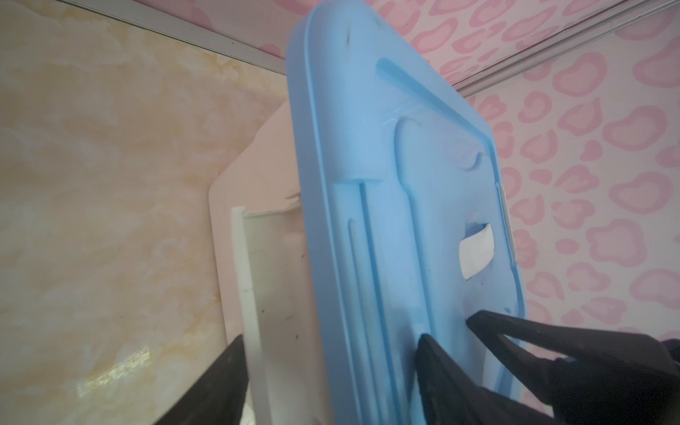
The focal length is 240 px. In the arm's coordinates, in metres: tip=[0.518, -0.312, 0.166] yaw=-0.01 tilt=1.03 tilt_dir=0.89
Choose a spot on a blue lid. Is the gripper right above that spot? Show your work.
Blue lid: pixel (400, 171)
Going straight down, the gripper lands at: (328, 349)
Error right in the picture ≈ 0.018 m
Error up in the picture ≈ 0.069 m
Picture right, in the arm's axes = (cos(yaw), sin(yaw)) = (cos(-0.01), sin(-0.01)) = (1.000, -0.010)
Picture up, in the arm's axes = (-sin(yaw), cos(yaw)) = (0.010, 1.000)
Move = error right * picture right + error up * picture up = 0.018 * (1.000, -0.010) + 0.069 * (0.010, 1.000) = (0.019, 0.069) m
New position = tip + move = (0.518, -0.312) + (0.019, 0.069) = (0.537, -0.243) m
Distance to move = sqrt(0.019^2 + 0.069^2) = 0.072 m
Lined up (within 0.02 m)? 0.072 >= 0.02, so no
